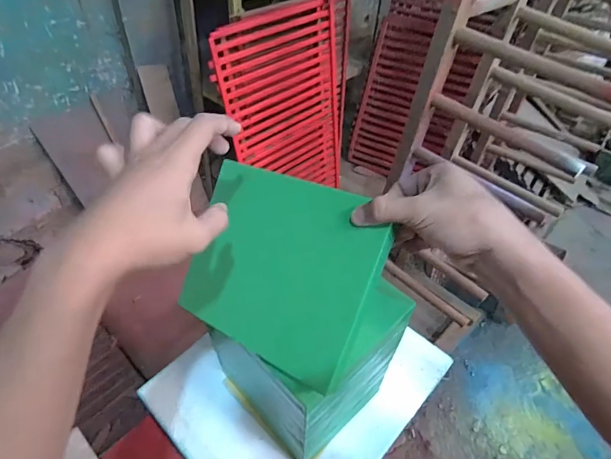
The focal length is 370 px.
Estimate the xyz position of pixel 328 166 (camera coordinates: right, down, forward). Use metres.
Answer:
(0.120, -0.334, 2.090)

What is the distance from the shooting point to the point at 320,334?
13.07 inches

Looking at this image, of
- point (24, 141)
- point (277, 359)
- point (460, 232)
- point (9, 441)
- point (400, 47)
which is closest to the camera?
point (9, 441)

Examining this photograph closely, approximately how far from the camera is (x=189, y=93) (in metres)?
2.084

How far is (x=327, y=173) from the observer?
2111 millimetres

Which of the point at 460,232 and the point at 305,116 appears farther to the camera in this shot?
the point at 305,116

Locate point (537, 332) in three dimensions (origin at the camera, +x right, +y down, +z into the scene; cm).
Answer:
(17.5, 7.8, 28.7)

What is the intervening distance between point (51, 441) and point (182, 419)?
0.432 metres

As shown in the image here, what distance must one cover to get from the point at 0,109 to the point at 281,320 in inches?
73.49

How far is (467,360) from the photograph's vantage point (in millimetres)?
1571

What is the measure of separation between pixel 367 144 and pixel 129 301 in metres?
1.674

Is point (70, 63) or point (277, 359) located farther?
point (70, 63)

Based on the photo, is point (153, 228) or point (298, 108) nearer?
point (153, 228)

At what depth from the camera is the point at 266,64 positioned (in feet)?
5.212

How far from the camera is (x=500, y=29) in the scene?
1.141 metres

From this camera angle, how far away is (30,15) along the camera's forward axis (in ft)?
4.962

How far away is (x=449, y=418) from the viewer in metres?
1.403

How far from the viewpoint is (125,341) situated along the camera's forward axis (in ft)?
5.002

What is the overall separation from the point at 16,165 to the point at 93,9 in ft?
2.543

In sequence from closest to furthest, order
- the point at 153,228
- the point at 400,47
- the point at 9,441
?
the point at 9,441
the point at 153,228
the point at 400,47

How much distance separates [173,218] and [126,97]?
196.3cm

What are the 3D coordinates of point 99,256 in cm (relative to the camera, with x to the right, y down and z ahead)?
(-11.8, 1.6, 20.9)

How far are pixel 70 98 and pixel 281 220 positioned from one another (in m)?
1.844
